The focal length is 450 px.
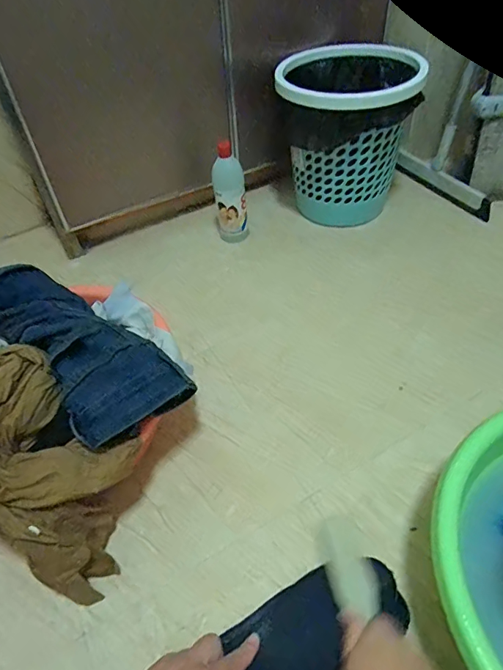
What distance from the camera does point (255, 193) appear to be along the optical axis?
103.4cm

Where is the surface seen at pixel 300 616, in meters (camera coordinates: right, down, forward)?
(0.052, 0.303, 0.480)

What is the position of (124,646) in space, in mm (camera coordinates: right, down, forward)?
(-137, 336, 481)

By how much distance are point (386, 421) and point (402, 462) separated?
63 mm

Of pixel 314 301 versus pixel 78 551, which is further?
pixel 314 301

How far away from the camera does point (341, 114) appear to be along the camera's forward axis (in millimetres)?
761

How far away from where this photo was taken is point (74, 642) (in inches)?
19.23

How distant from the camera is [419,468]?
57.9cm

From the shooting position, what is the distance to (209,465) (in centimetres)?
61.6

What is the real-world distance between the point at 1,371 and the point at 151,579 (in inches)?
11.63

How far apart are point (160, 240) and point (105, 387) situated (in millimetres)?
534

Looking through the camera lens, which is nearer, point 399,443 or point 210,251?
point 399,443

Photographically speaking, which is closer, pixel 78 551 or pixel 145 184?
pixel 78 551

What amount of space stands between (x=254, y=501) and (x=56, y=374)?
0.291 meters

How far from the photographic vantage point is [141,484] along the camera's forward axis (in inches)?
23.41

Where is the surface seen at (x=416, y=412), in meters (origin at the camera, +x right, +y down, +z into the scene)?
(0.233, 0.109, 0.631)

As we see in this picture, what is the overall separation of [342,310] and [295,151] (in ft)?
1.099

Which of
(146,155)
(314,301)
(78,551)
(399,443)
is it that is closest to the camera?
(78,551)

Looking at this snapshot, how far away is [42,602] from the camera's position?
52.0 centimetres

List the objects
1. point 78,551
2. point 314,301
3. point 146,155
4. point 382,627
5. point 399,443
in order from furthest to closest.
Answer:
point 146,155, point 314,301, point 399,443, point 78,551, point 382,627

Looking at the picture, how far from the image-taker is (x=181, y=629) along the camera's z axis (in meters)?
0.490

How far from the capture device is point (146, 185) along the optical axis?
92.2 cm

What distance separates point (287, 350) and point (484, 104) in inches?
23.29
